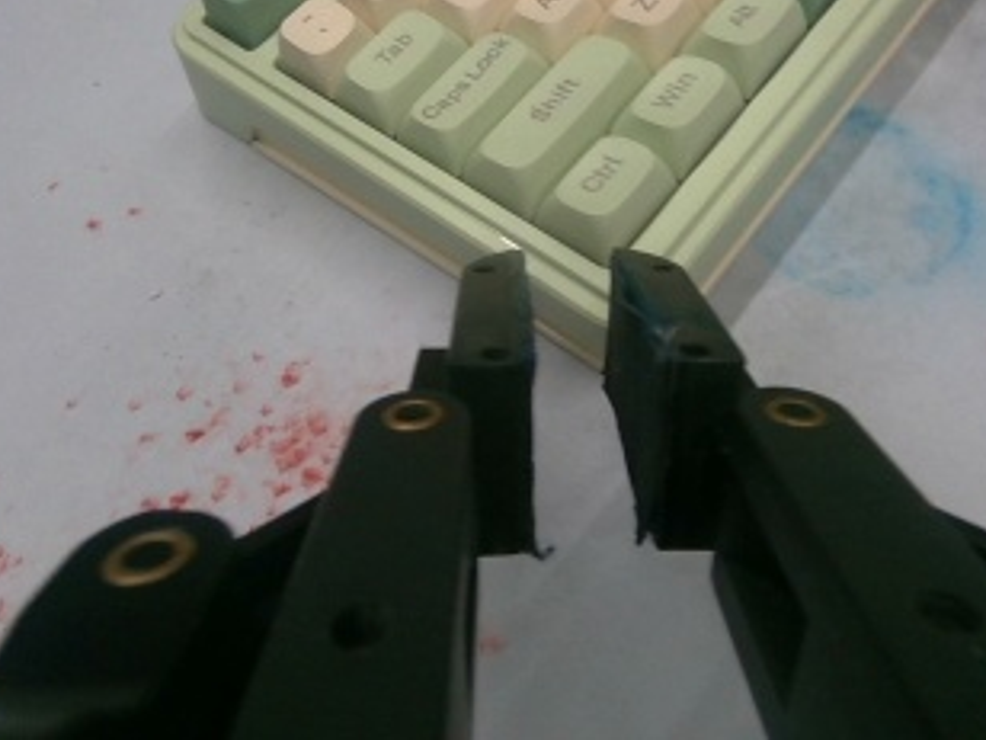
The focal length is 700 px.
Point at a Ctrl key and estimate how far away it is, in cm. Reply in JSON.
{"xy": [606, 197], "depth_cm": 12.5}
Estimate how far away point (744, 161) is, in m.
0.133
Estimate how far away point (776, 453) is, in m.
0.072
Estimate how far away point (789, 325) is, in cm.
13.9
